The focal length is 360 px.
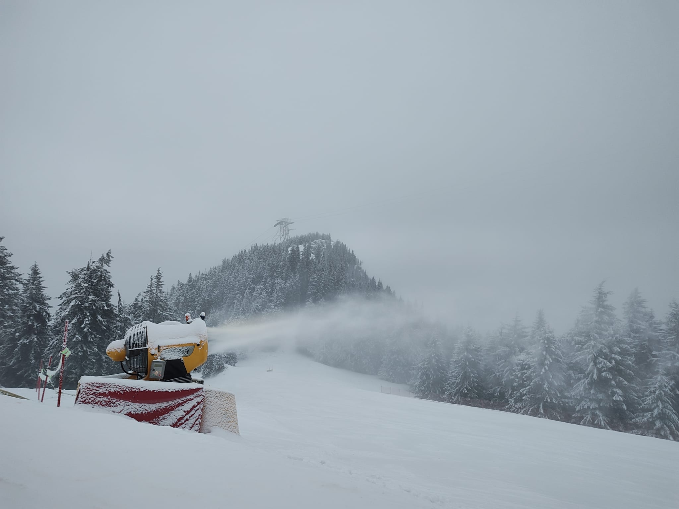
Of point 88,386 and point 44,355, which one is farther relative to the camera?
point 44,355

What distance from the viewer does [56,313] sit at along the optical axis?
30.0 m

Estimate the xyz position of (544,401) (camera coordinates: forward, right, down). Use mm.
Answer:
(33625, 19250, 13781)

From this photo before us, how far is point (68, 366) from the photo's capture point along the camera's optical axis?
25.9 metres

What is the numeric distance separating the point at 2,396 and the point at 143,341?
87.2 inches

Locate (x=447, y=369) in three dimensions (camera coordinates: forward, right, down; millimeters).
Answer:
(50750, 15219, 16251)

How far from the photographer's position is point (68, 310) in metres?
26.3

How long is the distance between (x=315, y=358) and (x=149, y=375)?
62.9m

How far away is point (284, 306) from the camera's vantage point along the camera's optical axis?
2783 inches

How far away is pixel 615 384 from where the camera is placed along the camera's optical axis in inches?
1145

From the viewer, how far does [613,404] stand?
29.0 meters

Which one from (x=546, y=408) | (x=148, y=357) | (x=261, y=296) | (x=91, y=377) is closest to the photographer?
(x=91, y=377)

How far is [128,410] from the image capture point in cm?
587

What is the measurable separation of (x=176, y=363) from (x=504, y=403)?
42485 millimetres

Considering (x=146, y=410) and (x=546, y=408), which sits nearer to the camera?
(x=146, y=410)

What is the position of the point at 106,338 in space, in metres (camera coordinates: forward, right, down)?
(27.50, -17.83, 6.47)

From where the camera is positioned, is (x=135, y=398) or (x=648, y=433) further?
(x=648, y=433)

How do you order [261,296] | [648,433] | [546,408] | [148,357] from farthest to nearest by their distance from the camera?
[261,296], [546,408], [648,433], [148,357]

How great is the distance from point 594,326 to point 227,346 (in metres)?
39.3

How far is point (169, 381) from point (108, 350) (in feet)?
5.17

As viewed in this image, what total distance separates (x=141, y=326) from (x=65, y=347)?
165 cm

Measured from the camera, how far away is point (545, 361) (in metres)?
34.4

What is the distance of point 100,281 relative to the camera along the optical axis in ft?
93.0
